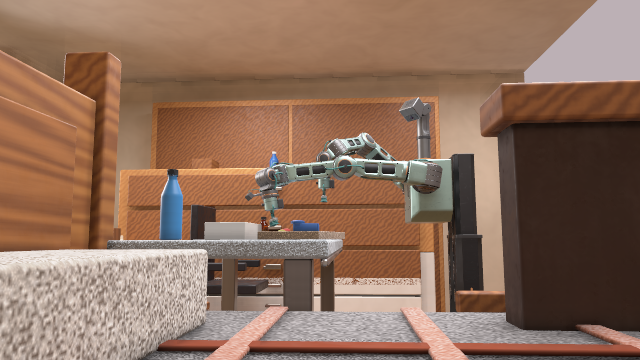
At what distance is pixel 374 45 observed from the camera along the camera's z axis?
16.763ft

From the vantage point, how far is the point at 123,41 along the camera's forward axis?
4.986m

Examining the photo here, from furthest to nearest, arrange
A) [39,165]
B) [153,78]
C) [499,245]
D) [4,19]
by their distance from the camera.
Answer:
[153,78], [499,245], [4,19], [39,165]

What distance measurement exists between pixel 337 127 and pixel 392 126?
2.052 ft

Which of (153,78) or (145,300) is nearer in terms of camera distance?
(145,300)

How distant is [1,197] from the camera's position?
950mm

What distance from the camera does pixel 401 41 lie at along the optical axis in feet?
16.431

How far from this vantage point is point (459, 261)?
213.3 centimetres

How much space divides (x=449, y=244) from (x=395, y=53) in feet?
11.434

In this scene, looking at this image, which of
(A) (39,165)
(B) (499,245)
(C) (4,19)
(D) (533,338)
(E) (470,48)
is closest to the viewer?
(D) (533,338)

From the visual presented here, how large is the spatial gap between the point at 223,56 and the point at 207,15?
998 mm

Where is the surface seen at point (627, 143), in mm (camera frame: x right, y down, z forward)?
(628, -75, 1004)

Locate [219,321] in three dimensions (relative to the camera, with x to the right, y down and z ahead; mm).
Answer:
(-224, 315, 1093)

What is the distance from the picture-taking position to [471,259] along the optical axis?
2.119 metres

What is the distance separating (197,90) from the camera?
6.208 metres

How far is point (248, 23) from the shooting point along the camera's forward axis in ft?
15.024

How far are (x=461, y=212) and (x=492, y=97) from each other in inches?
45.99

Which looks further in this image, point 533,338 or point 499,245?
point 499,245

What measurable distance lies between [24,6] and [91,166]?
3.796 metres

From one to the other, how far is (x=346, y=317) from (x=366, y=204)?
3.442 metres

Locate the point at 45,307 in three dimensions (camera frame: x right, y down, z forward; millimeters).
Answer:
(-282, 131, 505)

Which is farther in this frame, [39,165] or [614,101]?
[39,165]

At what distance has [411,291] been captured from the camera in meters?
4.434
